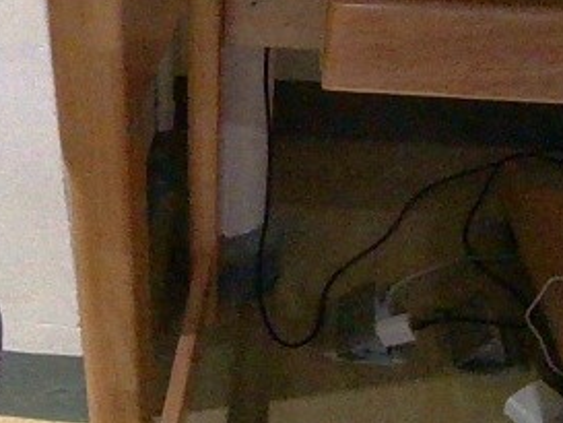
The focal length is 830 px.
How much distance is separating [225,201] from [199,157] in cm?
12.5

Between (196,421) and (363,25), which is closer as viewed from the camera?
(363,25)

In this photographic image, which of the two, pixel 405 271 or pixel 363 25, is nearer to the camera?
pixel 363 25

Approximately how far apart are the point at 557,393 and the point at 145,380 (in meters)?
0.707

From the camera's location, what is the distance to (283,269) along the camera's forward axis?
1.258 meters

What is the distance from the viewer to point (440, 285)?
125.8 centimetres

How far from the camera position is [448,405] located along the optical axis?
1.079 m

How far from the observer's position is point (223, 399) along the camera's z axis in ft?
3.466

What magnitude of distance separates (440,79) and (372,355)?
80.2cm

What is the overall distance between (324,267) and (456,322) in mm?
211

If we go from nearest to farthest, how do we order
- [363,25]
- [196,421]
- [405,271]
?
[363,25]
[196,421]
[405,271]

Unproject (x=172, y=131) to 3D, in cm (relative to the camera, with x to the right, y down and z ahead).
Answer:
(-14.0, -10.3, 104.1)

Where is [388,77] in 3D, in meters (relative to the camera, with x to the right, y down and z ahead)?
(0.049, -0.062, 0.378)

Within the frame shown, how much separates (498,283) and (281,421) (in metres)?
0.431

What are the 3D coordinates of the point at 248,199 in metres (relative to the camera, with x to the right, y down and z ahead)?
(-0.045, -0.018, 1.115)

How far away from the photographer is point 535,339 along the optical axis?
1.184 m

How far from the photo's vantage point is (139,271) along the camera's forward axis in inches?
19.51

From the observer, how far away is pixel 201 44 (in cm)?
89.5

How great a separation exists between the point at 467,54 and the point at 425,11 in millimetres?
29

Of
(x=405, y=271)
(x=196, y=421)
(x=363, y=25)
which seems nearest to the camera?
(x=363, y=25)

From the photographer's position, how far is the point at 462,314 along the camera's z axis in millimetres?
1216

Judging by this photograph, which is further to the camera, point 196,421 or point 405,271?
point 405,271

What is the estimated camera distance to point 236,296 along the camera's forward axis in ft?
3.928
